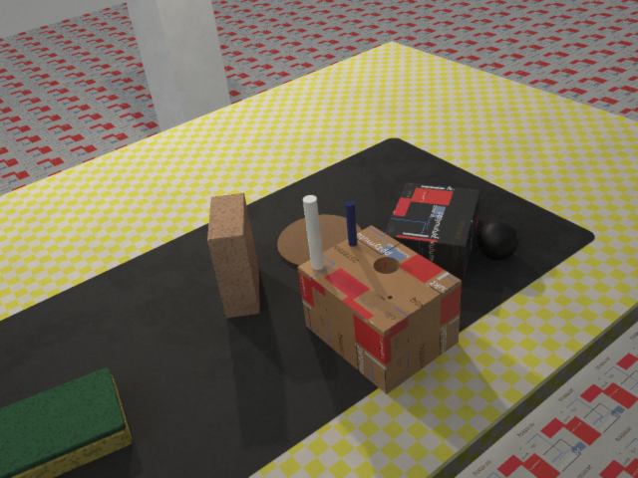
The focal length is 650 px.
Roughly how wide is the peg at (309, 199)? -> 11 millimeters
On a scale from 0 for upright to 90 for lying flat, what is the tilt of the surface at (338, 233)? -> 90°
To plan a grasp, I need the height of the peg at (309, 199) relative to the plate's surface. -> 69 millimeters
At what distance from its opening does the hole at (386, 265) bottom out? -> 12 millimeters
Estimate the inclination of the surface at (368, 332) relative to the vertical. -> 0°
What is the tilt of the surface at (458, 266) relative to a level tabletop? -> 90°
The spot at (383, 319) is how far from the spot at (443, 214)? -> 195 millimeters
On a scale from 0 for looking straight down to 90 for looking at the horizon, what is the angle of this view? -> 53°
